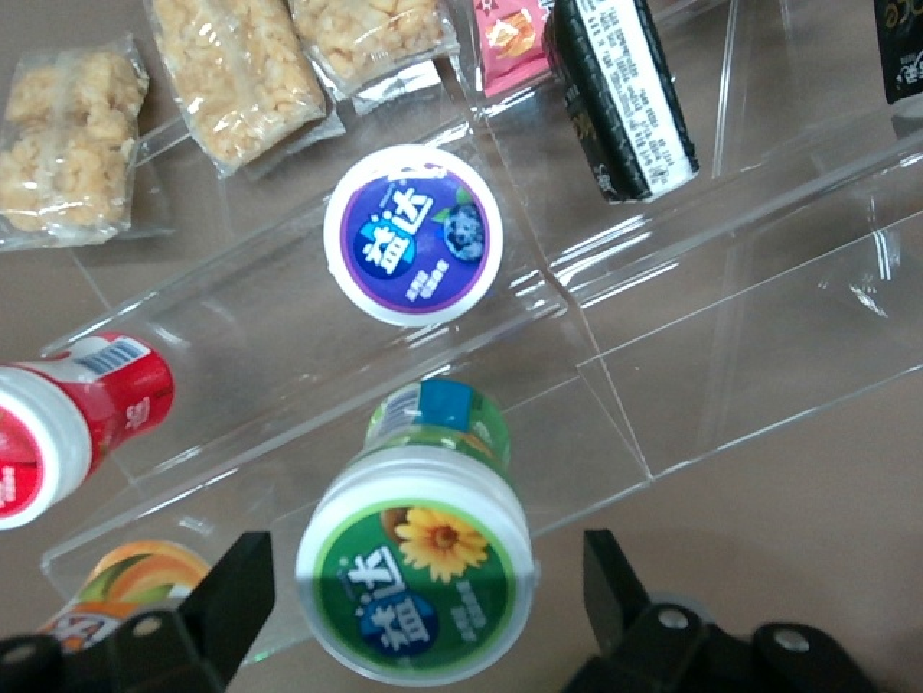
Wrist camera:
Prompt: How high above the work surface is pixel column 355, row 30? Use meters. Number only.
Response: 0.052

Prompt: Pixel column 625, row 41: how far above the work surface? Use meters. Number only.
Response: 0.141

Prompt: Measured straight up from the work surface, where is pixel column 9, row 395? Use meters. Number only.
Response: 0.167

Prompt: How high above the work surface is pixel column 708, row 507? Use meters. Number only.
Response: 0.000

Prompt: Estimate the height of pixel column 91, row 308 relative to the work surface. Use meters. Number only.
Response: 0.000

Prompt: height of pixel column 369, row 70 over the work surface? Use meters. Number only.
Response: 0.048

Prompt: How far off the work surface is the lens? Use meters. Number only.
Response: 0.339

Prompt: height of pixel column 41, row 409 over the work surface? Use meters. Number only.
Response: 0.165

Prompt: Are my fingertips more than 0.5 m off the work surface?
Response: no

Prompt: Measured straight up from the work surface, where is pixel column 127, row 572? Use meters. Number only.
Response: 0.168

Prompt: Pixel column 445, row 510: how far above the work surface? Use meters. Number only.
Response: 0.231

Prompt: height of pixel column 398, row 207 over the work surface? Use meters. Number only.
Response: 0.168

